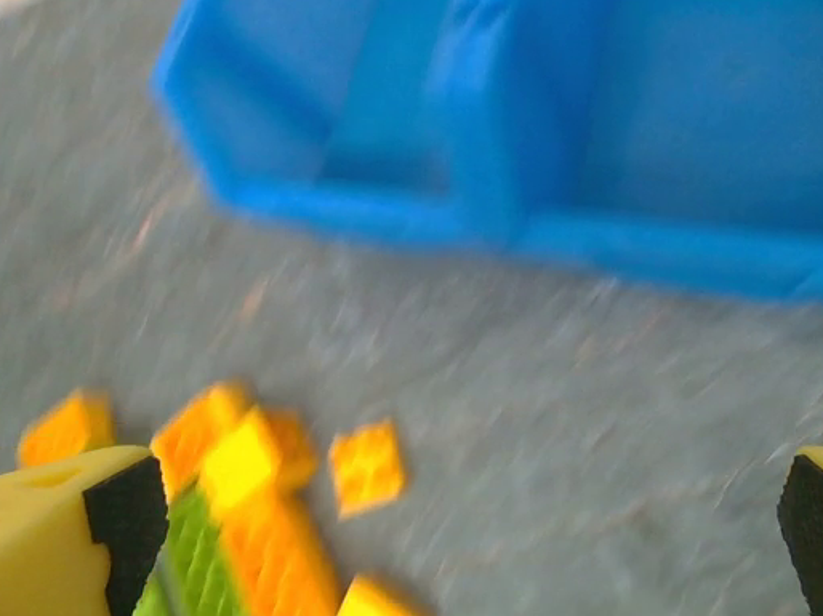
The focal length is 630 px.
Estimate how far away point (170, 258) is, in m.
0.393
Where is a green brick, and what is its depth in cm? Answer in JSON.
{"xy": [212, 604], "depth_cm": 28.3}
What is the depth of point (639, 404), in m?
0.261
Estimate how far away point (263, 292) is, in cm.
35.6
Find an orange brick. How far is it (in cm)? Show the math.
Location: (76, 428)
Edges: (22, 438), (110, 413)
Span in the image = √((110 - 22)² + (438 - 413)²) = 91 px
Real span ≈ 5.2 cm
Distance = focal length · real span / span in the image = 630 · 5.2 / 91 = 36.0 cm
